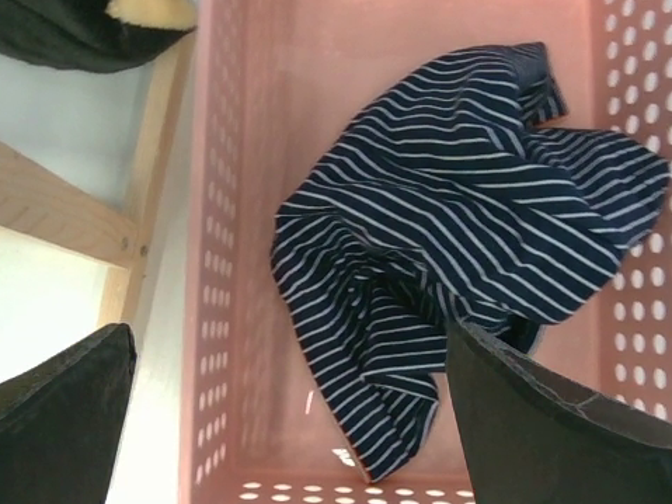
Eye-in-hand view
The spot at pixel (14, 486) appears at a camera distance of 82 millimetres.
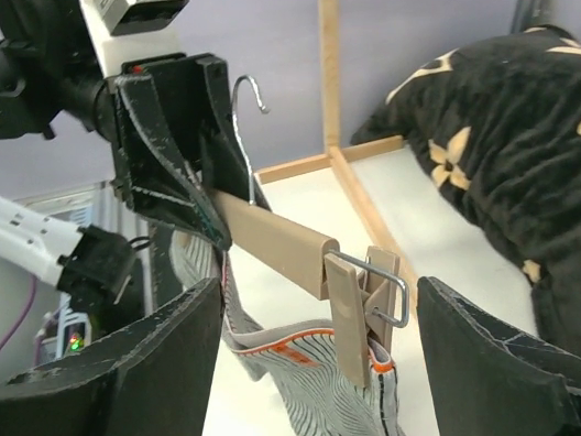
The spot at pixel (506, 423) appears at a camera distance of 74 millimetres.
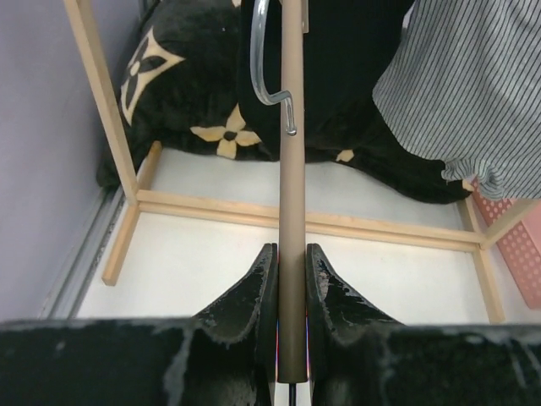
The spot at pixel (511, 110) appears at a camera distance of 373 millimetres.
